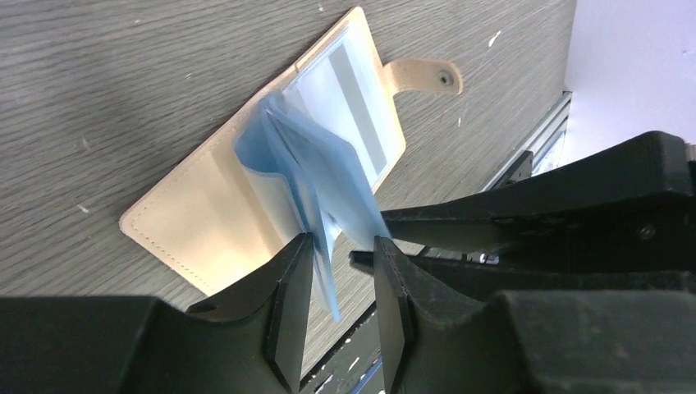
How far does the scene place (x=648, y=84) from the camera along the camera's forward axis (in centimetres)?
52.3

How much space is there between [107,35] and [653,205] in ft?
0.609

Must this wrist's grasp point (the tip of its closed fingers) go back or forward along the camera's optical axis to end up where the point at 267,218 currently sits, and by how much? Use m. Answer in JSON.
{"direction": "forward", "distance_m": 0.031}

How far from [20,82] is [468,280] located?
0.159m

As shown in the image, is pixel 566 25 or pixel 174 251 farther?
pixel 566 25

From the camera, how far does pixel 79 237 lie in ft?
0.405

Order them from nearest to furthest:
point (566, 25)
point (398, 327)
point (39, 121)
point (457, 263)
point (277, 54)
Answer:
point (398, 327)
point (39, 121)
point (457, 263)
point (277, 54)
point (566, 25)

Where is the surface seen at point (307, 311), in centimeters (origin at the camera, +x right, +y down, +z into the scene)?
(-1.4, 3.9, 12.3)

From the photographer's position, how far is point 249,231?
17.4cm

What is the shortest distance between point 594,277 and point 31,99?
0.597 feet

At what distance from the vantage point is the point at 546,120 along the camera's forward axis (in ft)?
1.731

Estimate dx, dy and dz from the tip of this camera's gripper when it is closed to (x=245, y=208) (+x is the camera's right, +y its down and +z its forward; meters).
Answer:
(-0.046, -0.013, 0.021)

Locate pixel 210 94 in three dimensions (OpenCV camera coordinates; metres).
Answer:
(-0.057, -0.042, 0.145)

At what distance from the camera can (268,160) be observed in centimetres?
16.0

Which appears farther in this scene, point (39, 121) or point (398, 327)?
point (39, 121)

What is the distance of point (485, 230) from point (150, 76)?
145 mm

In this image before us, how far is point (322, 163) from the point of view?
140 millimetres

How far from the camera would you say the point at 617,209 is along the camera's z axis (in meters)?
0.118

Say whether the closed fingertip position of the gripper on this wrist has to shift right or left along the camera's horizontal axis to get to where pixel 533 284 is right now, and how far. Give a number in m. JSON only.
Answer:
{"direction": "right", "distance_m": 0.067}

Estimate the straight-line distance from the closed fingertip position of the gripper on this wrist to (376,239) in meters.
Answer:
0.020

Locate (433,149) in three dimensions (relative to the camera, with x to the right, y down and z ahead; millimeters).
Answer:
(72, -40, 298)

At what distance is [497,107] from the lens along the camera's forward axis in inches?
14.98

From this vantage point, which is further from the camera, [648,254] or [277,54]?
[277,54]

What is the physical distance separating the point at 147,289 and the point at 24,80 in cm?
8.5

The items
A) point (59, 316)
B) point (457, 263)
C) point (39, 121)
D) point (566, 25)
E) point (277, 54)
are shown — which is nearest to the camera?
point (59, 316)

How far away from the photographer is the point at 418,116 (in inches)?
10.48

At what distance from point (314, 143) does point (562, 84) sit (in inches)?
22.43
